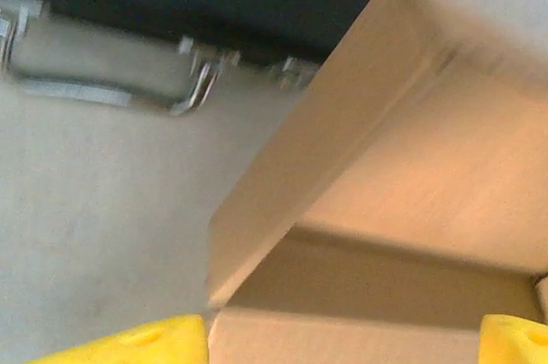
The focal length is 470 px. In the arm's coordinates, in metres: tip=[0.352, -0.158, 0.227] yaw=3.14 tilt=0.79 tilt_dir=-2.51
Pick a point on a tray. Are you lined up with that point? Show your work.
Tray: at (441, 187)
Spot straight below the gripper: (101, 226)
Error right in the picture: about 0.149 m
Error up in the picture: about 0.019 m
Picture right, in the arm's axes = (cos(yaw), sin(yaw)) = (cos(3.14), sin(3.14)) = (-1.000, 0.002)
Picture up, in the arm's axes = (-sin(yaw), cos(yaw)) = (-0.002, -1.000)
Move = error right * picture right + error up * picture up = 0.149 * (-1.000, 0.002) + 0.019 * (-0.002, -1.000) = (-0.149, -0.019) m
Target = tip + move = (0.352, -0.158) + (-0.149, -0.019) = (0.203, -0.177) m
Length of the move = sqrt((-0.149)^2 + (-0.019)^2) = 0.150 m
Lined up (within 0.02 m)? 0.150 >= 0.02, so no
